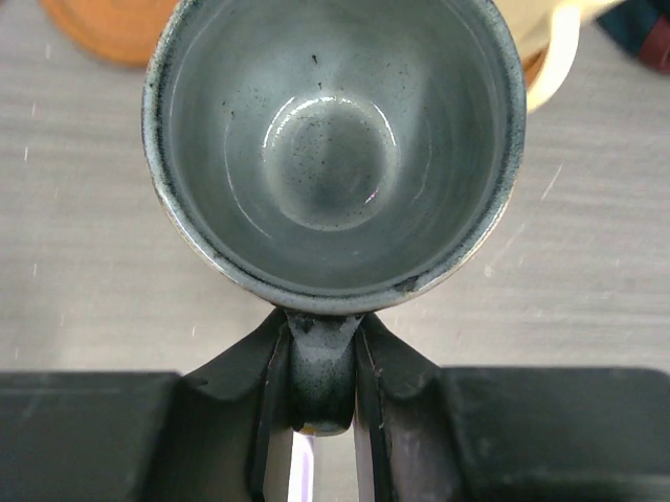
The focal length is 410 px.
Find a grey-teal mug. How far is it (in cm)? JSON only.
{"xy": [333, 141], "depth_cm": 12.7}
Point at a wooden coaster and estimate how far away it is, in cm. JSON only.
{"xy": [119, 30], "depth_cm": 24.3}
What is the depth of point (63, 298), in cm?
25.5
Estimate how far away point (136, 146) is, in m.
0.257
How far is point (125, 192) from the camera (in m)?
0.257
